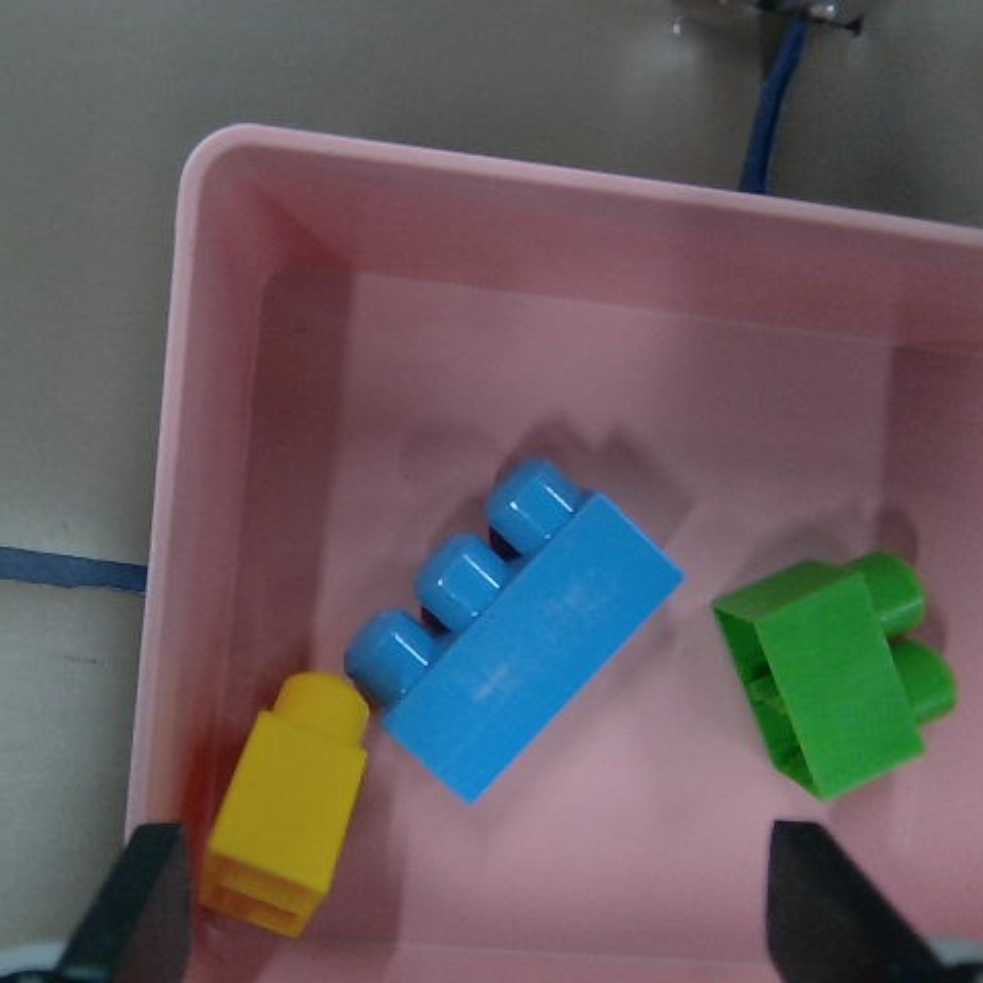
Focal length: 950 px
Aligning the TCP with the yellow block located at x=285, y=814 requires a shift to the left.
The end-effector-frame vertical offset from the gripper line to the blue block located at x=535, y=619 comes out to 0.3 inches up.
Measured along the approach axis, the fingertips are short of the yellow block located at x=285, y=814 by 3.9 inches.
Along the tool axis, the blue block located at x=535, y=619 sits beyond the tool tip by 4.8 inches.
To bring the tool in line with the blue block located at x=535, y=619, nudge it right.
